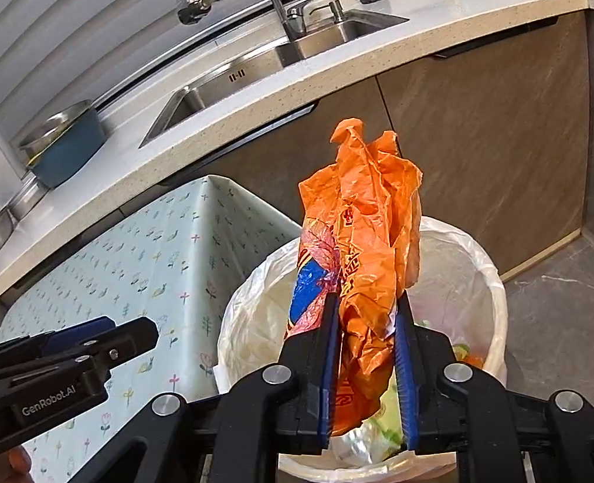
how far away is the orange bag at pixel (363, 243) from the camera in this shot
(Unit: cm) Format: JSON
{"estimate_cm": 12.7}
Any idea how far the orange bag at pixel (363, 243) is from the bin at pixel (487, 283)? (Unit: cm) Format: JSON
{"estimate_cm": 16.6}
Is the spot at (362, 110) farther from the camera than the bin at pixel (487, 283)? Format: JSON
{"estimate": true}
